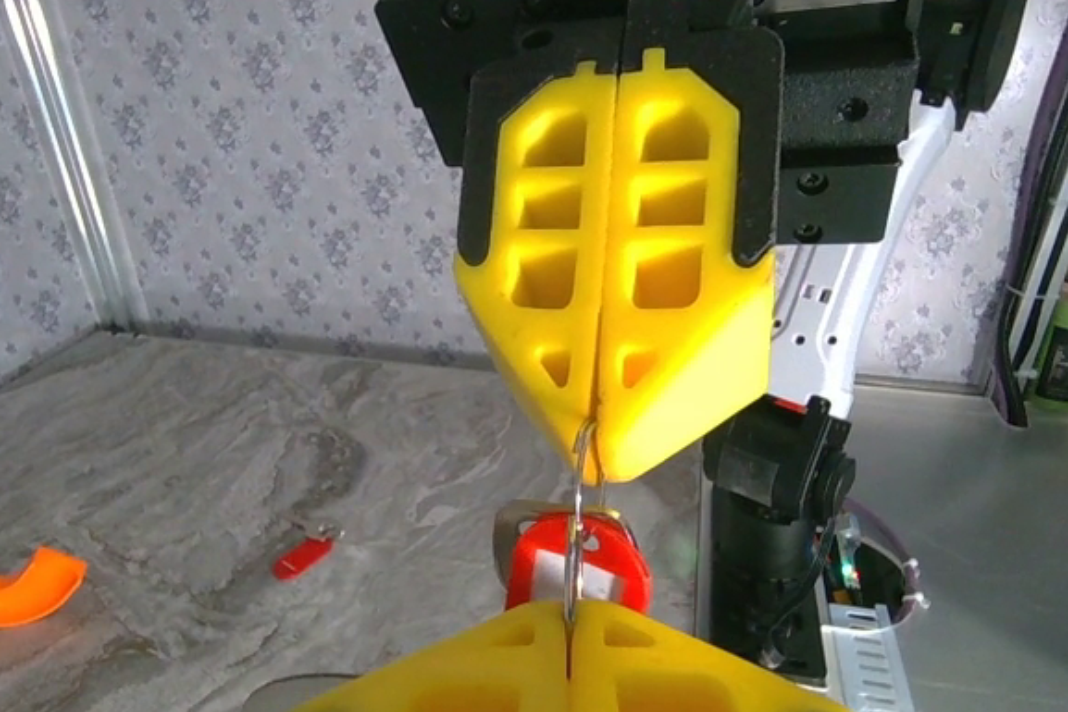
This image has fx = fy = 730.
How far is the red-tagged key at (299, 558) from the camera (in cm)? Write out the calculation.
Actual span ≈ 4.5 cm
Edge pixels: (275, 577), (327, 538)
Span in the image = √((327 - 275)² + (577 - 538)²) = 65 px
Distance = focal length · actual span / span in the image = 730 · 4.5 / 65 = 50.5 cm
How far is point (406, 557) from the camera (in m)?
0.532
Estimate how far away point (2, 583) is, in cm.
46.4
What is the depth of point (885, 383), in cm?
75.5
